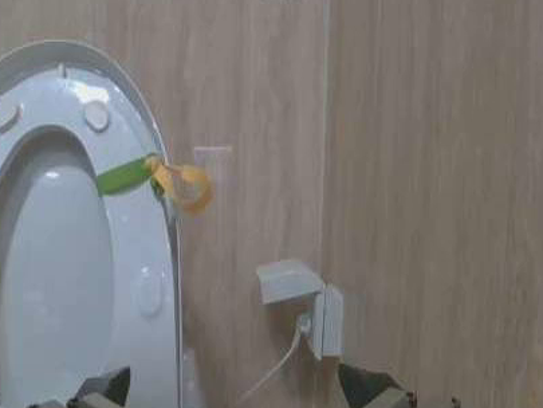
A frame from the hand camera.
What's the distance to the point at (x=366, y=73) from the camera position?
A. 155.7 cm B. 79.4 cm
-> B. 79.4 cm
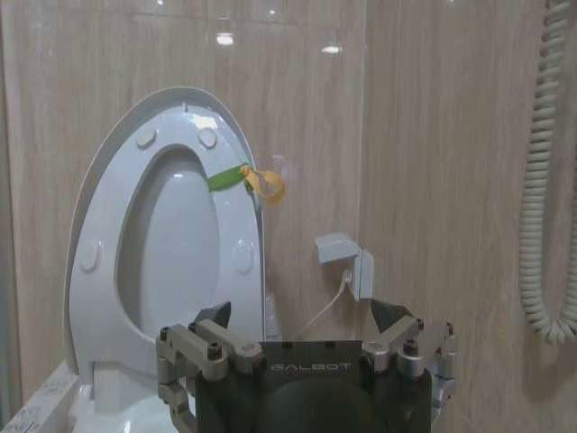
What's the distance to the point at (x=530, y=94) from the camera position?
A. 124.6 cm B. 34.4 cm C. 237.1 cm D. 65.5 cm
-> B. 34.4 cm
